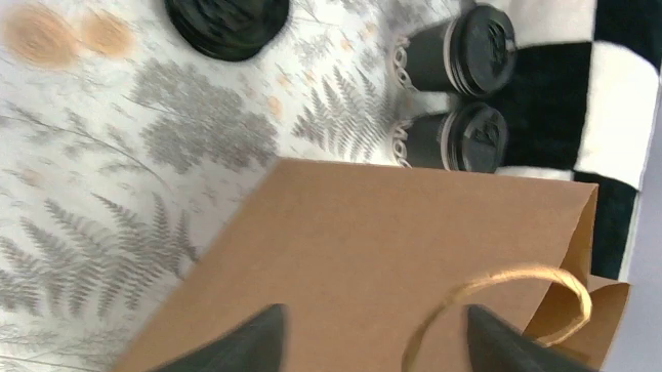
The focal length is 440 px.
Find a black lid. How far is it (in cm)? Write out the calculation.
Pixel: (229, 28)
Opposite edges: (178, 30), (279, 30)
Span in pixels = 279 - 178 = 101 px
True span ~ 7.9 cm
Distance = focal length * true span / span in pixels = 440 * 7.9 / 101 = 34.4 cm
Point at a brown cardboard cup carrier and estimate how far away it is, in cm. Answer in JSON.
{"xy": [353, 241], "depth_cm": 28.5}
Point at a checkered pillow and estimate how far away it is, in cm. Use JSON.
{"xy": [575, 102], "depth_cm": 51.3}
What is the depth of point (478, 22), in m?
0.425
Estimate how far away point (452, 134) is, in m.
0.445
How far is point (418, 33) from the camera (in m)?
0.472
